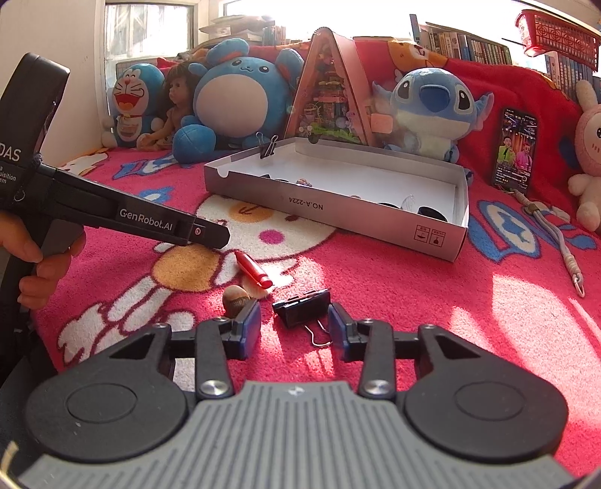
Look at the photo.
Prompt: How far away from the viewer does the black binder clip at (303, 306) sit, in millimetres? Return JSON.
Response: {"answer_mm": 157}

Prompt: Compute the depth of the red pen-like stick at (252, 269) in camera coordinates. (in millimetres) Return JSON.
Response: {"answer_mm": 195}

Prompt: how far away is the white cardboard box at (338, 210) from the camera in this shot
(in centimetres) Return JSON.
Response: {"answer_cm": 26}

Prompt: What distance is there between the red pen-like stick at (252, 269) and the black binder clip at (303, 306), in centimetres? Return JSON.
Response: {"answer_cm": 5}

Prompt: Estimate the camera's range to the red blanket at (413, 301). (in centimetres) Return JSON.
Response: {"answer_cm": 18}

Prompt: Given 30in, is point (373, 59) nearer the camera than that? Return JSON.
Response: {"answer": true}

